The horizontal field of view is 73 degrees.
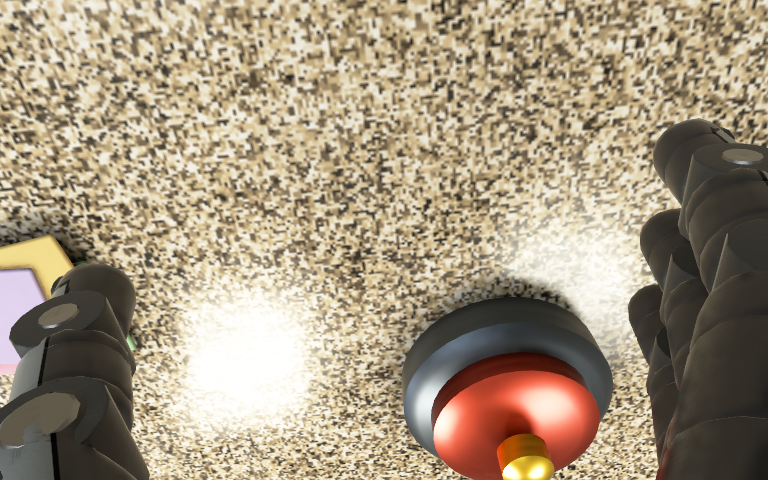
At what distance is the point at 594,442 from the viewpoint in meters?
0.350

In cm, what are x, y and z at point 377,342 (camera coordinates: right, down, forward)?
(-0.4, 6.0, 30.0)

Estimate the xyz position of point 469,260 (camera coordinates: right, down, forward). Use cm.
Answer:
(4.5, 1.1, 27.4)

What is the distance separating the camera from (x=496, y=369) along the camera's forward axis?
0.262 metres

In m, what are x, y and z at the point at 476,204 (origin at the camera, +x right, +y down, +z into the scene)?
(0.046, -0.018, 0.257)

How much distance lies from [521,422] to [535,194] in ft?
0.392

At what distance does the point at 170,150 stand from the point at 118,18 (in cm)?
5.7

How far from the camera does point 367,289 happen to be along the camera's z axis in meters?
0.281

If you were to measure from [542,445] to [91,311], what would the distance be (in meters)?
0.224

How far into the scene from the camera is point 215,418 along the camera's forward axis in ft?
1.078

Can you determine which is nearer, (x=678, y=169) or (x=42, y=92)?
(x=678, y=169)

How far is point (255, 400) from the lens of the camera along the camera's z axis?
32.1cm

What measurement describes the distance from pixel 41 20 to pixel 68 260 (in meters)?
0.110

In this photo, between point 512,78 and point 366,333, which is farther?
point 366,333

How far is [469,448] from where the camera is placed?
280 mm

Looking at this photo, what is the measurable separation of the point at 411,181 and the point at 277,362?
13.9 cm

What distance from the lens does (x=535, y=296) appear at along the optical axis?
28.7 cm

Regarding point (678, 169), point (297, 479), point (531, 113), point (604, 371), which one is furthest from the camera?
point (297, 479)

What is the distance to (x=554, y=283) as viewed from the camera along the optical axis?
283mm

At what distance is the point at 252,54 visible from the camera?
21.9 cm

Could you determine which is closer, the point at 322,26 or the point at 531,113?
the point at 322,26

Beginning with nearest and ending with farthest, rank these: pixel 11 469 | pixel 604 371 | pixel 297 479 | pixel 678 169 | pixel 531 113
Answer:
pixel 11 469, pixel 678 169, pixel 531 113, pixel 604 371, pixel 297 479

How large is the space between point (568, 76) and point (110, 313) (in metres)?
0.201
